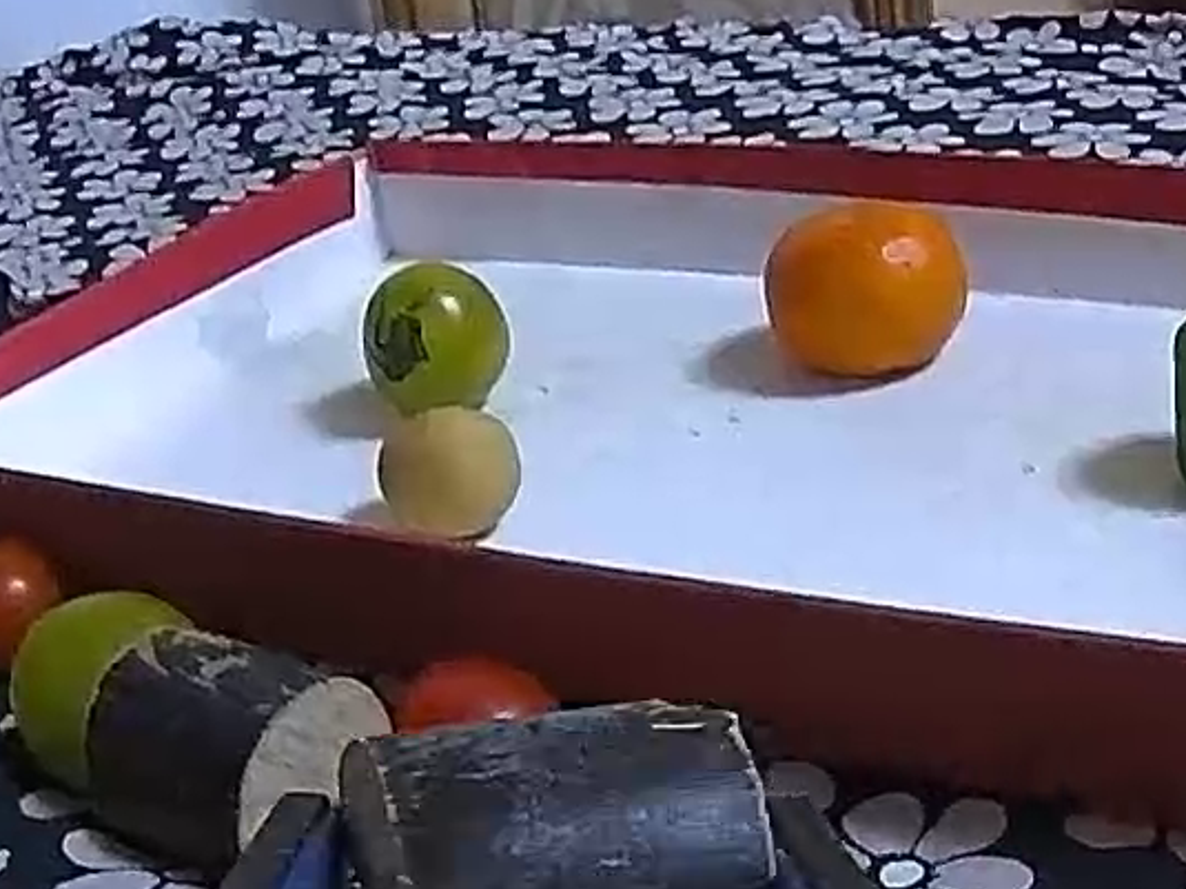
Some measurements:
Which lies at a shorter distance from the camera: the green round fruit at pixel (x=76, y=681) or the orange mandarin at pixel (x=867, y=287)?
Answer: the green round fruit
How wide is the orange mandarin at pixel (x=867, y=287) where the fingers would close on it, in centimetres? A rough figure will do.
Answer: ~4 cm
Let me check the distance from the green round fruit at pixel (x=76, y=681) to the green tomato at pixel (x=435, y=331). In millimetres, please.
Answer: ~135 mm
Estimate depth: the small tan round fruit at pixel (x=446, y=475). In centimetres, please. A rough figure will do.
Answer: ~31 cm
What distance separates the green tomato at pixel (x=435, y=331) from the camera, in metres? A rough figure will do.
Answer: ~0.36 m
